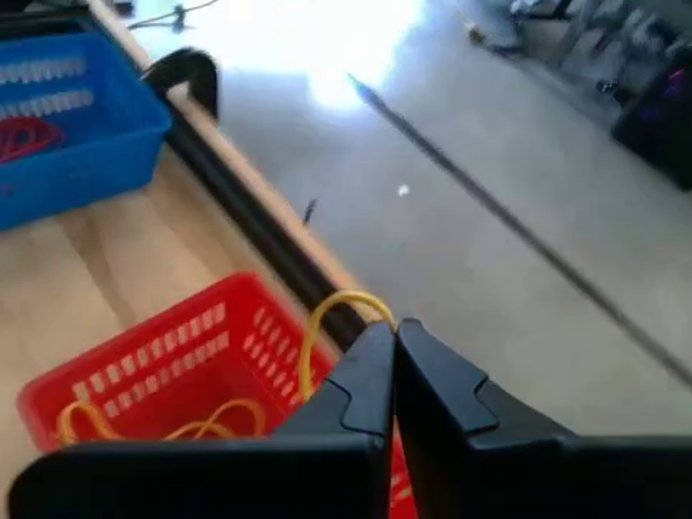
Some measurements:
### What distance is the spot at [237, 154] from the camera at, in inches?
around 13.9 inches

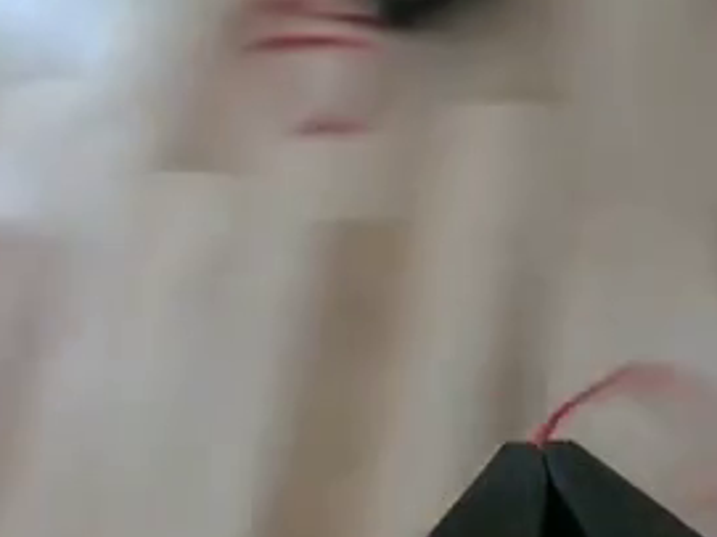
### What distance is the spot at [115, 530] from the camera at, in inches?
around 11.3 inches

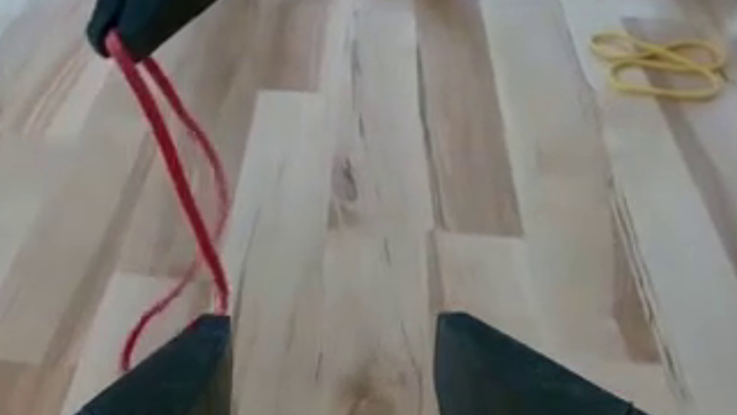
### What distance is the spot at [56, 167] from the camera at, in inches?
around 13.7 inches

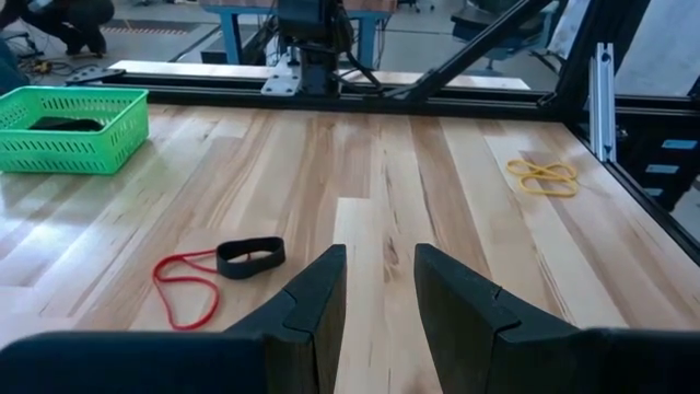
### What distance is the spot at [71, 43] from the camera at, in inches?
around 127.8 inches

